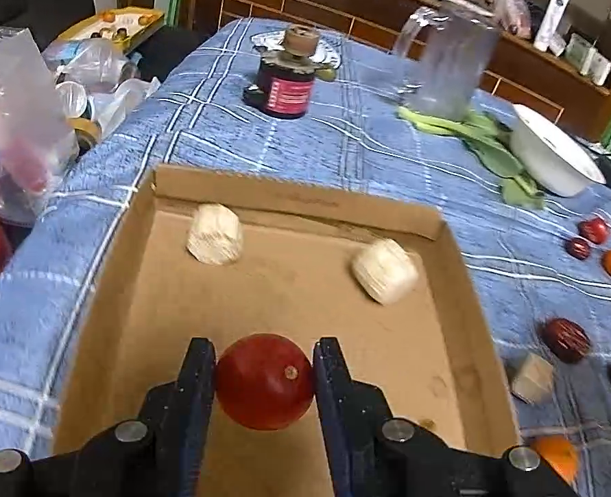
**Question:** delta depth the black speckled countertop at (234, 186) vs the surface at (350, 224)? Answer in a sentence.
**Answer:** The camera can't see the black speckled countertop from here.

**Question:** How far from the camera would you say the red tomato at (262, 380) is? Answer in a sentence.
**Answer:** The z-distance from the camera to the red tomato at (262, 380) is 105 mm.

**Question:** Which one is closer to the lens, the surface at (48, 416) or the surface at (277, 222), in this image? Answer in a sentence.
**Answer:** Of the two, the surface at (48, 416) and the surface at (277, 222), the one nearest the camera is the surface at (48, 416).

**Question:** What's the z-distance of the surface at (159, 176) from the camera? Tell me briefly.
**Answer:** The surface at (159, 176) sits 248 mm from the camera.

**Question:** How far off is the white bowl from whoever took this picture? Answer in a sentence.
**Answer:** The z-distance from the camera to the white bowl is 405 mm.

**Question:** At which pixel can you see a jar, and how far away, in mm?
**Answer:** (286, 86), 377 mm

